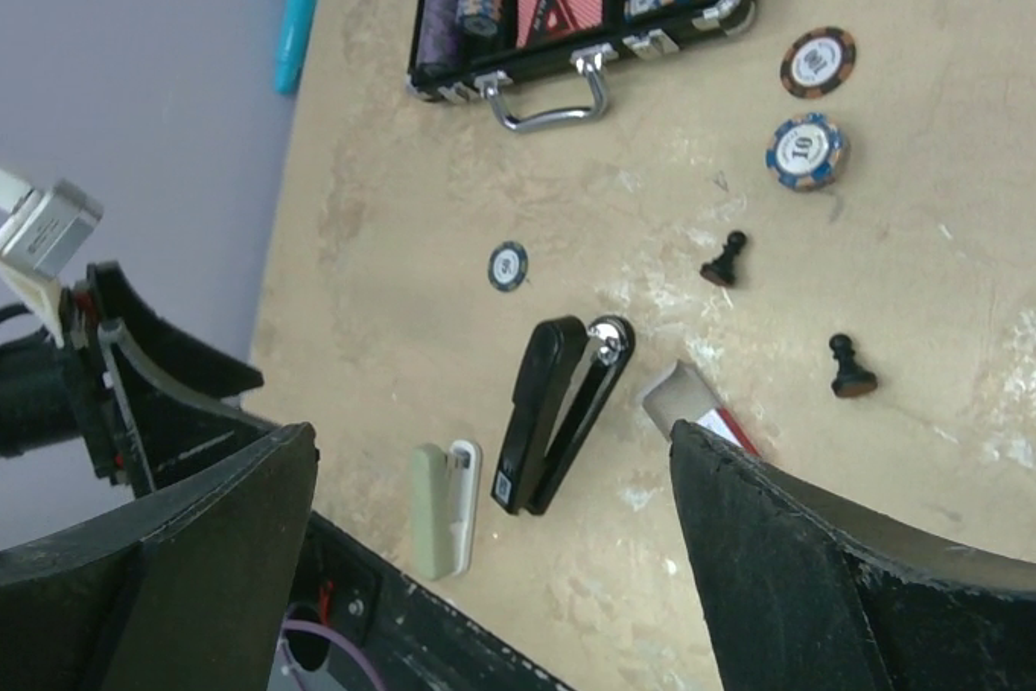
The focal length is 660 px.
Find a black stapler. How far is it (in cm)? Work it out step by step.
Pixel: (533, 468)
Opposite edges: (496, 499), (594, 320)
Size in pixels = sqrt((594 - 496)**2 + (499 - 320)**2) = 204 px
True size ~ 14.0 cm
Distance from the camera = focal length * true size / size in pixels = 660 * 14.0 / 204 = 45.3 cm
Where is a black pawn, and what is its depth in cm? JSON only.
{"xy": [855, 381], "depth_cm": 32.8}
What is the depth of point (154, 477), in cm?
33.5
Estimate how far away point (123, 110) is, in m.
0.71
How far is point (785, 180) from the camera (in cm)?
36.1
